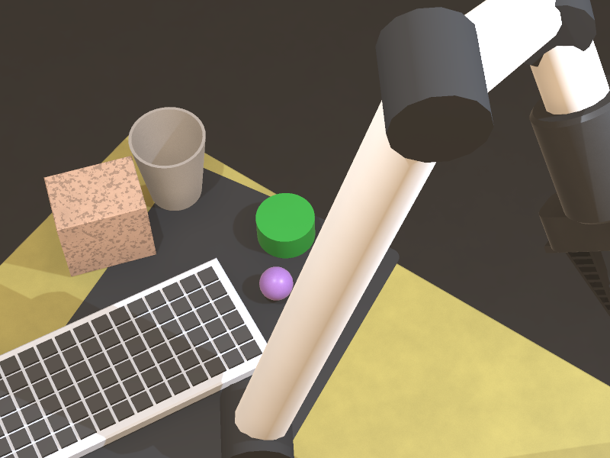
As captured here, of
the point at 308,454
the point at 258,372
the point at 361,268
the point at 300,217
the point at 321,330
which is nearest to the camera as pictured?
the point at 361,268

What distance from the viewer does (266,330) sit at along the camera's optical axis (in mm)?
1295

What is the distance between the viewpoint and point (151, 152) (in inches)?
53.91

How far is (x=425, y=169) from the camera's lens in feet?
2.40

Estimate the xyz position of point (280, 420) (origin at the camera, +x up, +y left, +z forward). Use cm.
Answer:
(-14.1, 1.8, 97.7)

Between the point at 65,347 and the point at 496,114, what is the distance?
3.690 ft

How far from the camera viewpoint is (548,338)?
196.7 cm

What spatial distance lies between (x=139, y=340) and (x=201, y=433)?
0.361 feet

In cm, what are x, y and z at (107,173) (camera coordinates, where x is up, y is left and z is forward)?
(5.4, 19.3, 130.2)

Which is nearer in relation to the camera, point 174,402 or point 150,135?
point 174,402

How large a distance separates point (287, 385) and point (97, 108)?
1.38 m

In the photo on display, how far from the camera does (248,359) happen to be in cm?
126.0

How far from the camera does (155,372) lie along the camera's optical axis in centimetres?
125.3

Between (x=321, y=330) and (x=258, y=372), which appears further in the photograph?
(x=258, y=372)

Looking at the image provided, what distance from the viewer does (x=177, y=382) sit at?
1.25 m

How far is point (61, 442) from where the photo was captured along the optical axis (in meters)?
1.22

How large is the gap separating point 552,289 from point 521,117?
0.34 m
